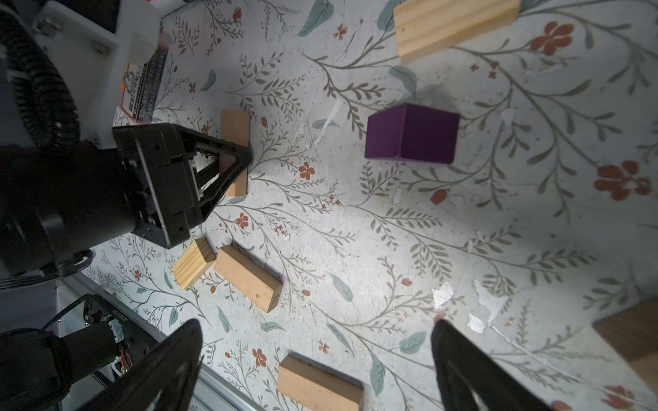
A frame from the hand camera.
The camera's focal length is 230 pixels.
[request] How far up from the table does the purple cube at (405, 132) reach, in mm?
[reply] 30 mm
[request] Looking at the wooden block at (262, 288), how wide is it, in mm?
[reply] 29 mm
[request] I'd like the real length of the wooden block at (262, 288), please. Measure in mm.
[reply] 78 mm
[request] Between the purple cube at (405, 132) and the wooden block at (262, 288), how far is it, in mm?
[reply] 170 mm
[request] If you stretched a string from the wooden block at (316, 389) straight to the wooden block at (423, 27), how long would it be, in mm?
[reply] 257 mm
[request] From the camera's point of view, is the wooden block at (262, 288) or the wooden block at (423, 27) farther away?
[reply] the wooden block at (262, 288)
